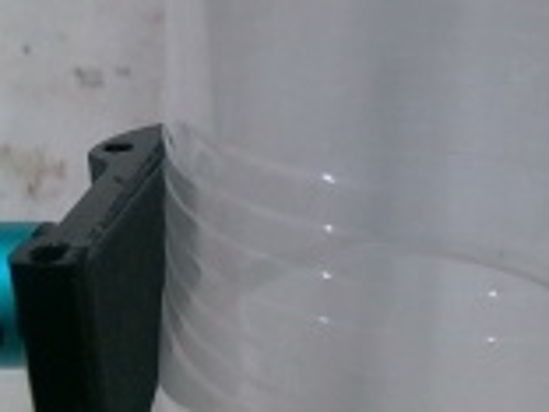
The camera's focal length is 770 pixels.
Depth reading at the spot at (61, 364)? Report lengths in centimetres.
8.0cm or so.
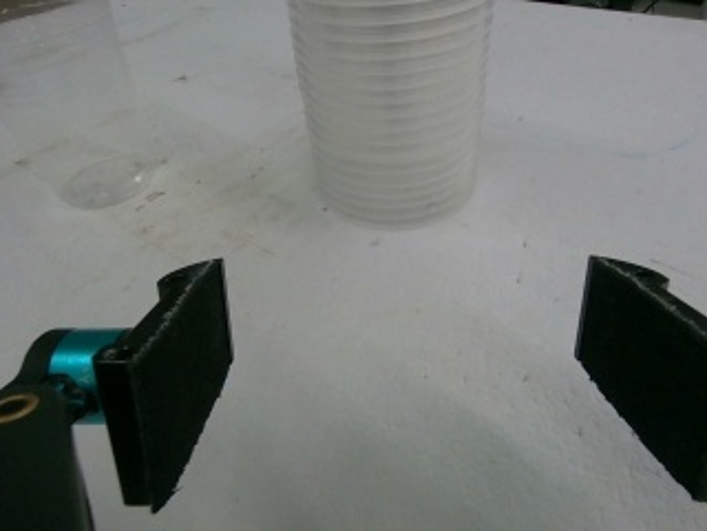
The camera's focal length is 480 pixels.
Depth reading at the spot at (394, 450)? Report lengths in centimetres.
12.6cm or so.
